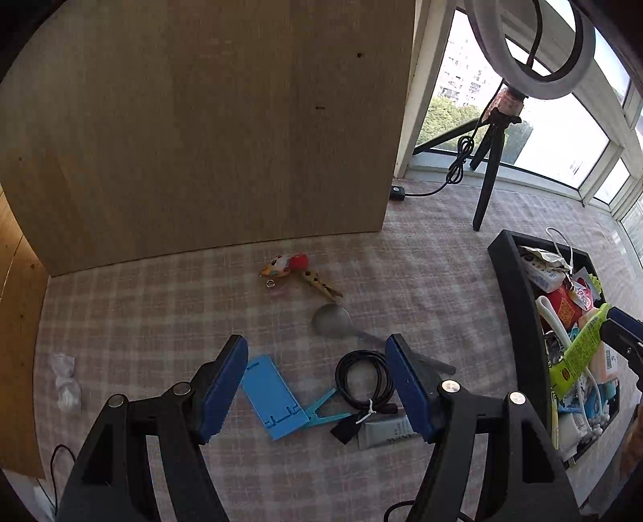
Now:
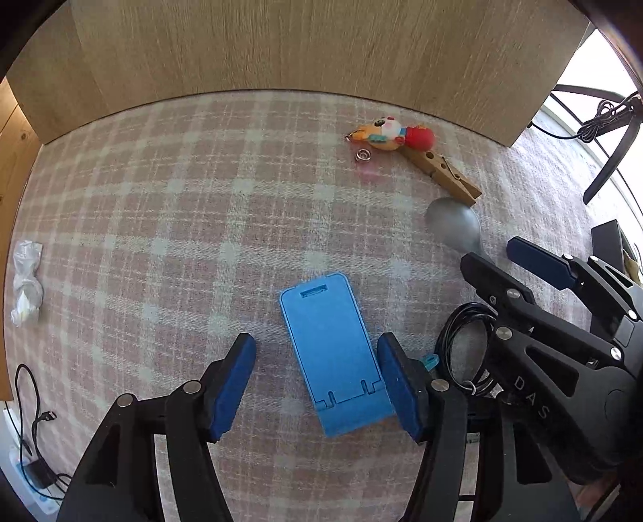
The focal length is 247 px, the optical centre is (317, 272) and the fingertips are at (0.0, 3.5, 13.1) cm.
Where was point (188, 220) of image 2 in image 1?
[182, 339]
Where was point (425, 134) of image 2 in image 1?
[301, 260]
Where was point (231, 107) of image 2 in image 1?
[190, 264]
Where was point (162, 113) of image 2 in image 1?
[148, 268]
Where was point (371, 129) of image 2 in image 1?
[270, 267]
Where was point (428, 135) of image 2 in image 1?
[303, 260]
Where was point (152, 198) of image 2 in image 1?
[157, 328]
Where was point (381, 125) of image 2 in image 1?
[274, 263]
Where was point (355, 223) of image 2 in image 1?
[272, 325]
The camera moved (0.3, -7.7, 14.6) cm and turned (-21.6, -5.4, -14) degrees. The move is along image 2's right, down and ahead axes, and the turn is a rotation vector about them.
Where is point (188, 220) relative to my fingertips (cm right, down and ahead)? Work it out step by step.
In image 1: (182, 339)
Lens distortion: too large to triangulate
Depth ≈ 12.7 cm
Right of the camera ≈ -7.5 cm
Down from the camera ≈ -3.1 cm
From the fingertips = (right, down, depth) - fingertips = (-7.5, -3.1, 12.7) - (0.0, 3.5, 13.1) = (-7.5, -6.6, -0.4) cm
Would the fingertips close on that exact spot? no
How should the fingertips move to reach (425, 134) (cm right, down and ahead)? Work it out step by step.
In image 1: (301, 260)
Lens distortion: too large to triangulate
Depth ≈ 12.4 cm
Right of the camera ≈ 6.6 cm
Down from the camera ≈ -8.5 cm
From the fingertips = (right, down, depth) - fingertips = (6.6, -8.5, 12.4) - (0.0, 3.5, 13.1) = (6.6, -12.0, -0.7) cm
Would the fingertips close on that exact spot? no
